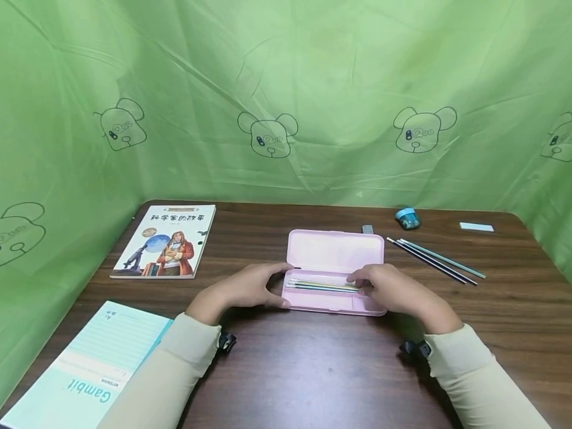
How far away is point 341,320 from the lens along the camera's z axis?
20.09 inches

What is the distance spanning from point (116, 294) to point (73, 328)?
3.33 inches

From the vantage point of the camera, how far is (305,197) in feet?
2.37

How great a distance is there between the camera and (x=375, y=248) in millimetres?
573

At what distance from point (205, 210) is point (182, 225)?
0.225 ft

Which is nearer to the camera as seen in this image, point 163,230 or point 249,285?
point 249,285

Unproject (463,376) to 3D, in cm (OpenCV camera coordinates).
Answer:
(23.5, 23.8, 35.6)

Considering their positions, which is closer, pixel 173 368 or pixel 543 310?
pixel 173 368

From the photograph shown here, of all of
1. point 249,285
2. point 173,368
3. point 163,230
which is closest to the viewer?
point 173,368

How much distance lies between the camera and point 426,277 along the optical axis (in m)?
0.57

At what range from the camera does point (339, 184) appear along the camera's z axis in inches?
26.58

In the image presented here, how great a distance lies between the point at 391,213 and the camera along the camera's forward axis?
720 millimetres

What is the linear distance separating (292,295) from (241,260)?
0.15 metres

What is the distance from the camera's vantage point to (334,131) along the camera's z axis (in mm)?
555

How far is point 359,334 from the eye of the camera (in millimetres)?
491

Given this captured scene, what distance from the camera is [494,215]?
0.69 meters

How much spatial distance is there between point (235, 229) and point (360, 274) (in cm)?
32.8

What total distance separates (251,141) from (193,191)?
0.764 feet

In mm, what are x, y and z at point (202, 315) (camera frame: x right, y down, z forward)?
(-124, 167, 420)

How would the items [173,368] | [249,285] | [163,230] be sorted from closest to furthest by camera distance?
[173,368], [249,285], [163,230]

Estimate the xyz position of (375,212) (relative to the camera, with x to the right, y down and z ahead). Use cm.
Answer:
(23.8, -0.5, 72.5)

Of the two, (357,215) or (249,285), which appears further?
(357,215)

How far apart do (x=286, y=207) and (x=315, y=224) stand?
0.348 feet
